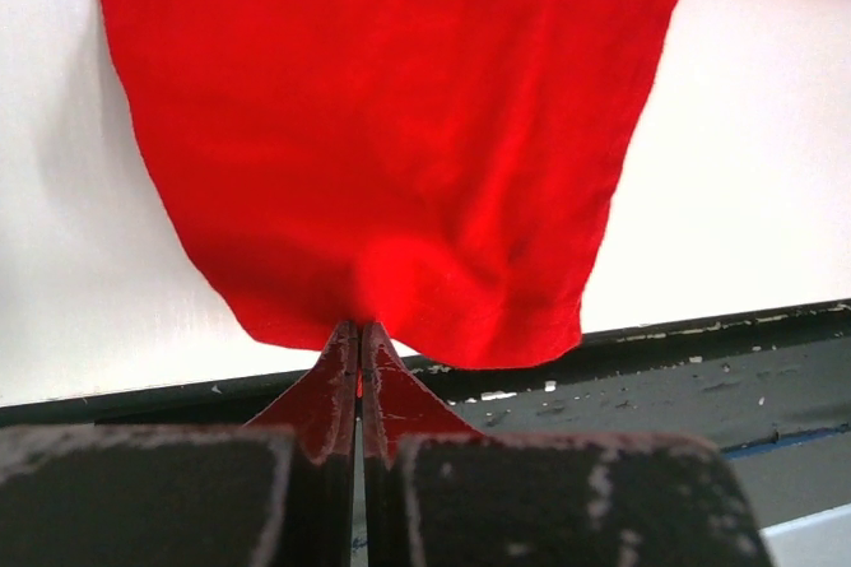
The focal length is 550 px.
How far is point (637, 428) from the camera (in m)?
0.25
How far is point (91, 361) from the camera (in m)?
0.17
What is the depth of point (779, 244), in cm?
23.9
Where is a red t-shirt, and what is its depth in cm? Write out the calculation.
Position in the image: (384, 156)
Edge pixels: (147, 166), (622, 166)
Apparent span = 622 - 147 = 475 px
Physical span ≈ 15.6 cm
Depth = focal length * physical span / apparent span = 550 * 15.6 / 475 = 18.1 cm
